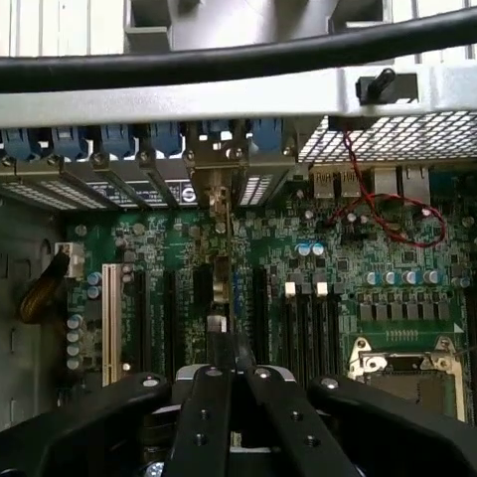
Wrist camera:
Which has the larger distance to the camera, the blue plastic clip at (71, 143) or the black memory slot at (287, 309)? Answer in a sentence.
I'd go with the black memory slot.
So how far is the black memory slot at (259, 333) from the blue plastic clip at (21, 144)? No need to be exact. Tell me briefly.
Roughly 19 cm in a straight line.
